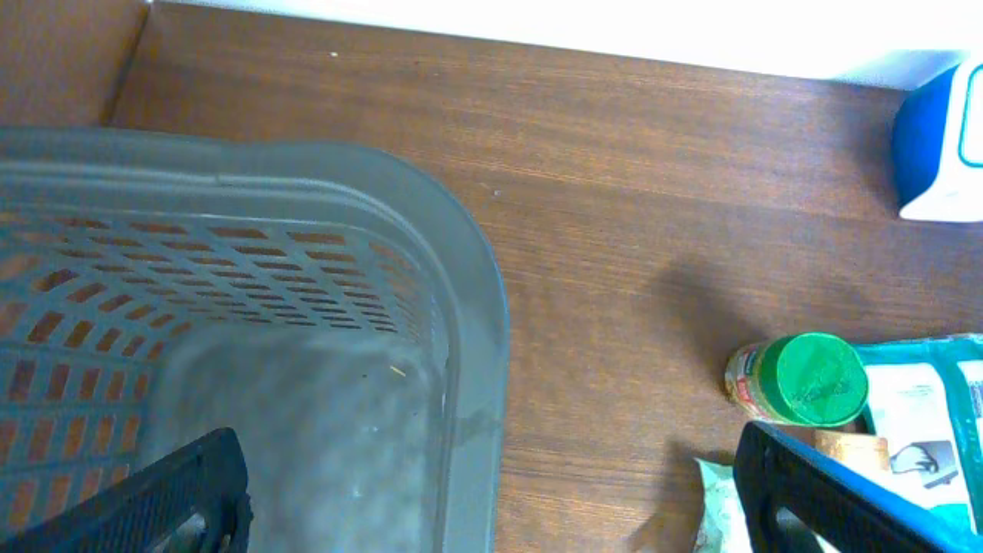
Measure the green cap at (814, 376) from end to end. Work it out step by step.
True size ≈ 6.4 cm
Endpoints: (814, 334), (814, 424)
Size in the image = 424 - 334 = 90 px
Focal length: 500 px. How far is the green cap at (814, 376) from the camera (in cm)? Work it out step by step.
Distance from the camera = focal length * true size / size in the image = 500 * 6.4 / 90 = 35.6 cm
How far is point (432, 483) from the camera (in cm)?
38.7
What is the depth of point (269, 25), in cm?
52.3
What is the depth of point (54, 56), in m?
0.44
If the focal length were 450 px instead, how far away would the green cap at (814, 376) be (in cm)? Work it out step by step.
Distance from the camera = focal length * true size / size in the image = 450 * 6.4 / 90 = 32.0 cm
